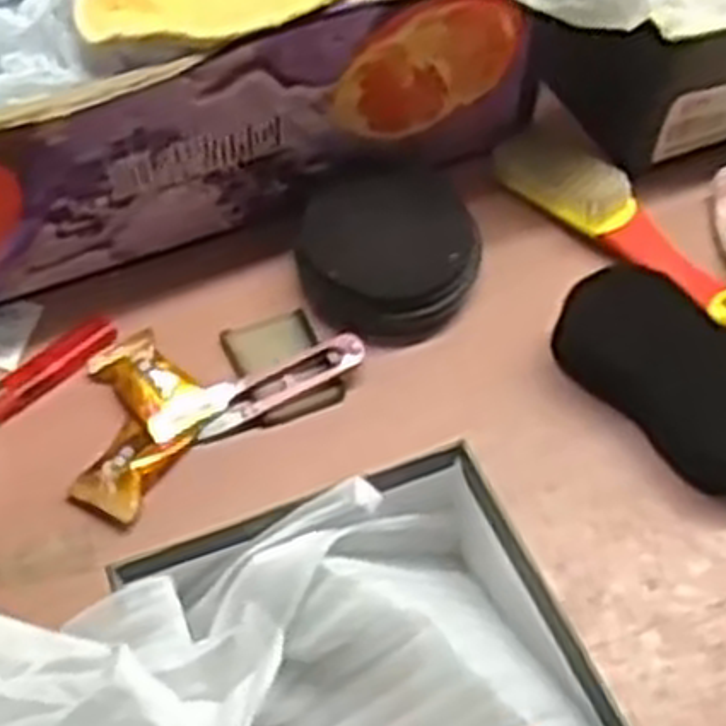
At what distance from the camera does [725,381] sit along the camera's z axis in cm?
63.9

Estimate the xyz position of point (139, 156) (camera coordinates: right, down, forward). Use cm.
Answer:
(-11.0, -10.1, 64.0)

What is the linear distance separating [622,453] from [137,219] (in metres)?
0.270

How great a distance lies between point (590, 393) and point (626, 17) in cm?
17.9

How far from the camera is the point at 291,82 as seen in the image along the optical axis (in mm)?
640

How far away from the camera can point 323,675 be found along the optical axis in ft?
1.745

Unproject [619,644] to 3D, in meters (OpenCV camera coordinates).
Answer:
(0.112, 0.125, 0.595)

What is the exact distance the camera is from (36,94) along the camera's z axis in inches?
23.49

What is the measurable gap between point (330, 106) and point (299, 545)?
9.94 inches

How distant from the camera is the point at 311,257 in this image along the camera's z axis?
679 millimetres

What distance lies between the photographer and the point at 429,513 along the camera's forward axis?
592 millimetres

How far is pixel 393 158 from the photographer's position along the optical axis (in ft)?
2.229

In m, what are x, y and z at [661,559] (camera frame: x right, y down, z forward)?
(0.135, 0.090, 0.622)

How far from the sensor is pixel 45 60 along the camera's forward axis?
60.2 centimetres

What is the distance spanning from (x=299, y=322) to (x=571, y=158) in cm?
17.8

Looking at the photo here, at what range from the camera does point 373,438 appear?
2.136 ft

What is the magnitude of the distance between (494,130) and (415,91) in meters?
0.062

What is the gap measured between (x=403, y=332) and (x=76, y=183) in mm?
183
